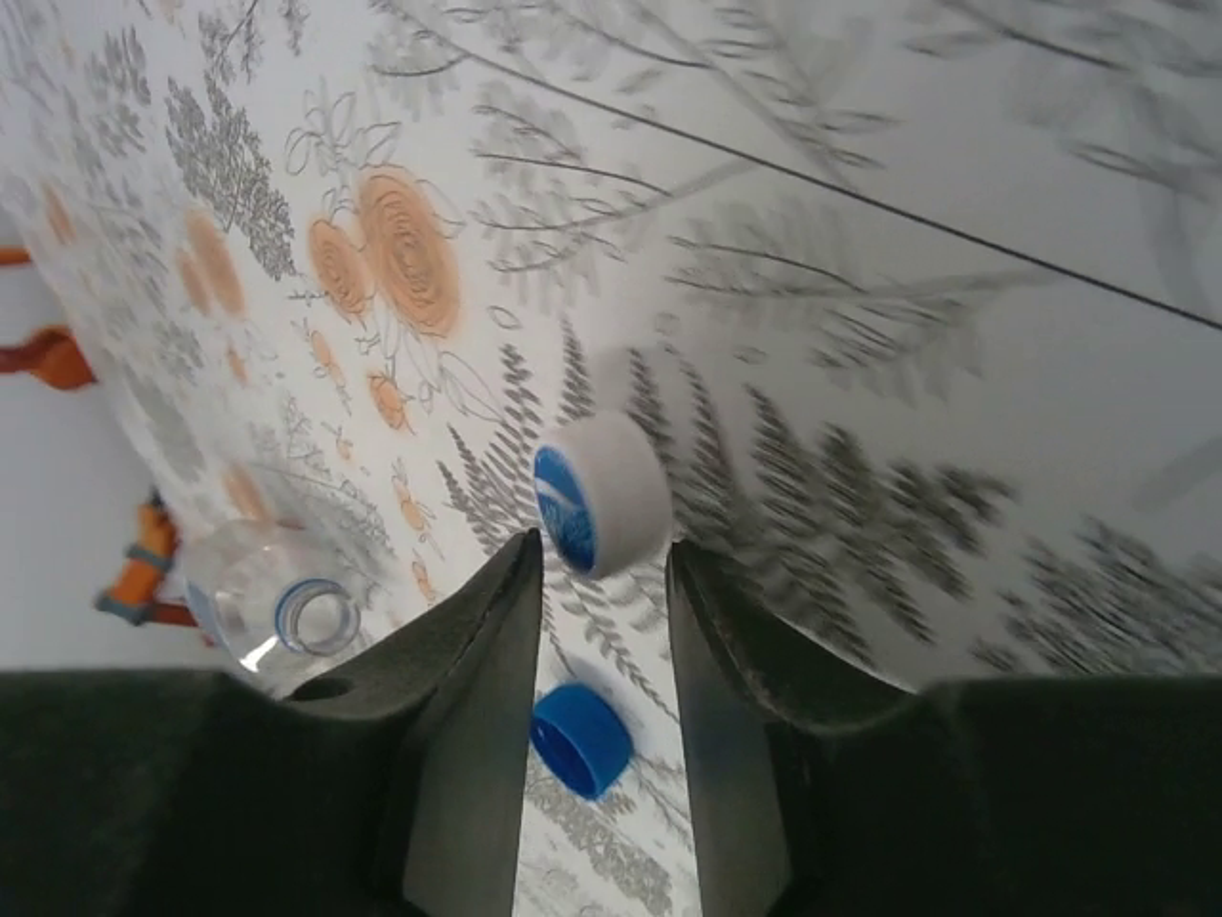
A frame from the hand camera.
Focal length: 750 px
Q: Would the white bottle cap at <600, 478> make it through a 40 mm-wide passage?
A: Yes
Q: I'm trying to figure out if the blue cap at <579, 736> or the white bottle cap at <600, 478> is closer to the camera. Which?
A: white bottle cap
